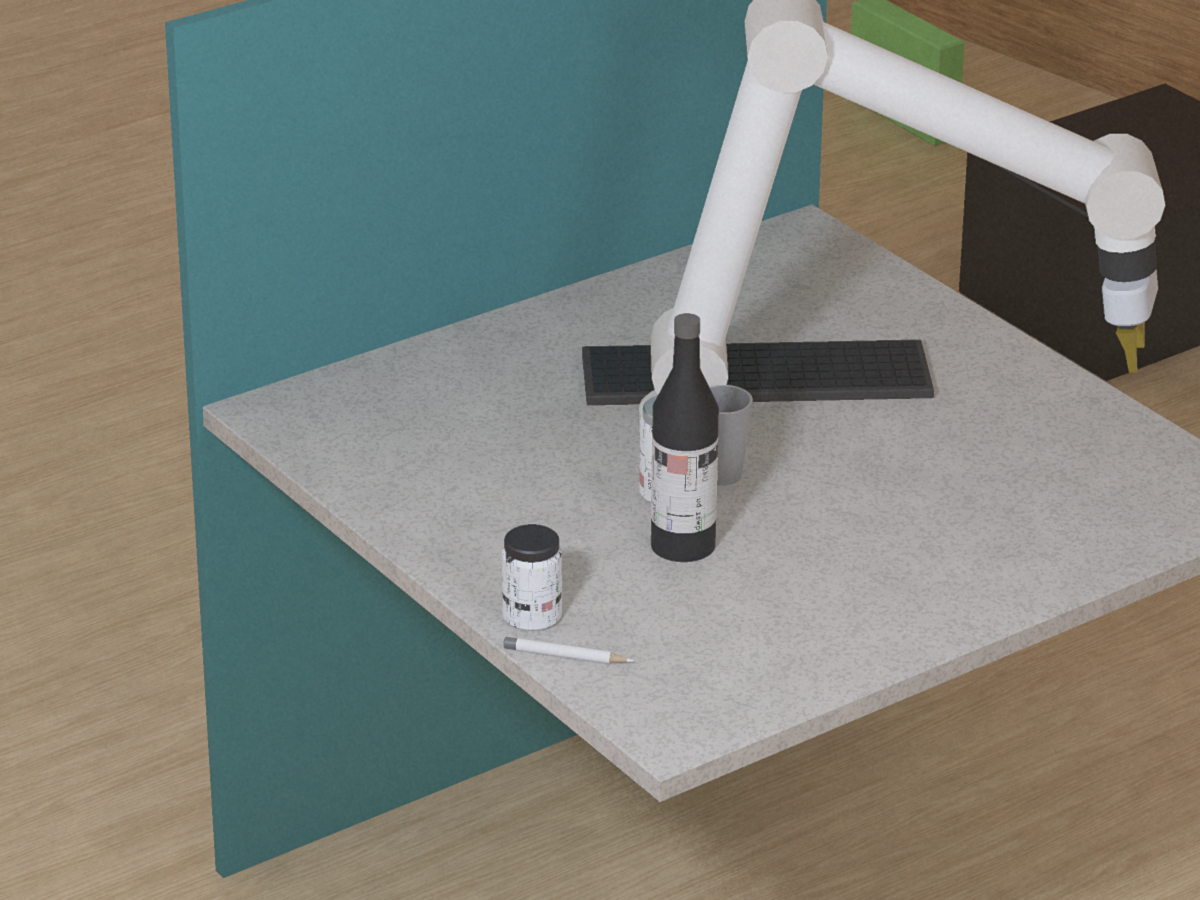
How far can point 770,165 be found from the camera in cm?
439.3

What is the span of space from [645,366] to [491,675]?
2.114 ft

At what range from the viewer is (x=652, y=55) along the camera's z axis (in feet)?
15.892

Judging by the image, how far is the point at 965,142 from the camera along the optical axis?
172.48 inches

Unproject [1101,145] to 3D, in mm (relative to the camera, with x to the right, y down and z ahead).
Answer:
(593, -360, 4432)

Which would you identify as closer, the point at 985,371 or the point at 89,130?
the point at 985,371

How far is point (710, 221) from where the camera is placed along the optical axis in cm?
443.5

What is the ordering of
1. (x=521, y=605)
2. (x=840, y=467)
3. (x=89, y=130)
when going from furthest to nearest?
1. (x=89, y=130)
2. (x=840, y=467)
3. (x=521, y=605)

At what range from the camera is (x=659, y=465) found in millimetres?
4299

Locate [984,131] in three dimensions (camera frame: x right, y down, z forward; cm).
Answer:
(44.9, -37.2, 437.1)

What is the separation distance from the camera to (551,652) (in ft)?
13.700

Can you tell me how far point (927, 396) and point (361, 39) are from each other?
830mm

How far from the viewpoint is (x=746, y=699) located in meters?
4.111

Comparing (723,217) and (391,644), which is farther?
(391,644)

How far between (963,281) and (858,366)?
68.69 inches

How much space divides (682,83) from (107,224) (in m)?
2.011

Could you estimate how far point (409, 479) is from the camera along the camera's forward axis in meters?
4.506
